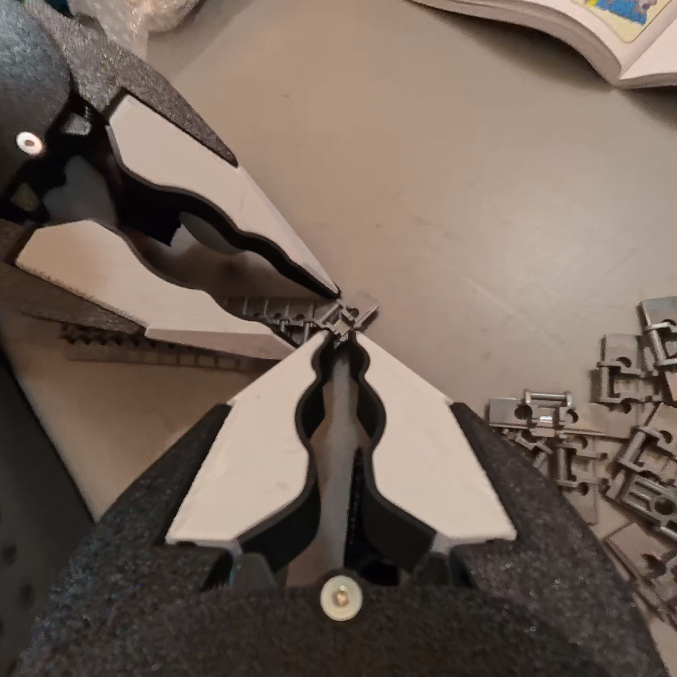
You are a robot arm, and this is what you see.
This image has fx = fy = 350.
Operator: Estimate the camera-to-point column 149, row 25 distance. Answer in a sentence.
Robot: In this image, the depth of point column 149, row 25 is roughly 0.247 m.
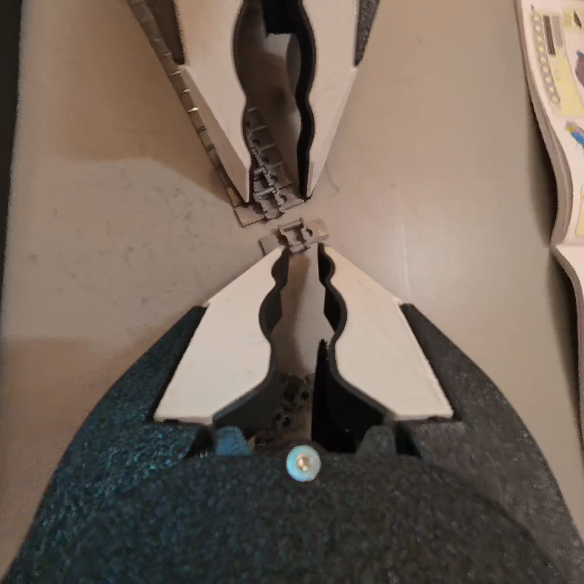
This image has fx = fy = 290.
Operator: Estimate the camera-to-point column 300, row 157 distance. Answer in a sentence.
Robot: In this image, the depth of point column 300, row 157 is roughly 0.150 m.
